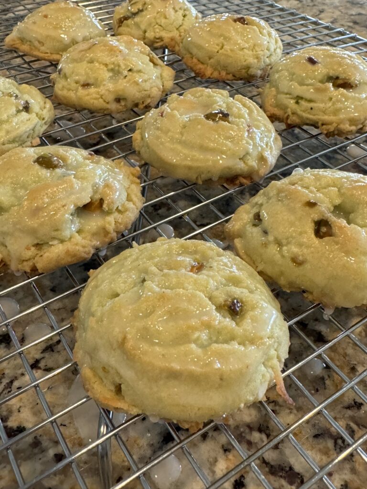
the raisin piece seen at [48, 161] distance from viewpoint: 25.3 centimetres
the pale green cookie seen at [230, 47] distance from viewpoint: 32.9 centimetres
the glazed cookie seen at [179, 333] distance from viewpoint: 20.3 centimetres
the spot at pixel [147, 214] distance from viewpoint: 27.6 centimetres
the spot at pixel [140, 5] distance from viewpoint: 36.2 centimetres
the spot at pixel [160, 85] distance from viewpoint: 31.9 centimetres
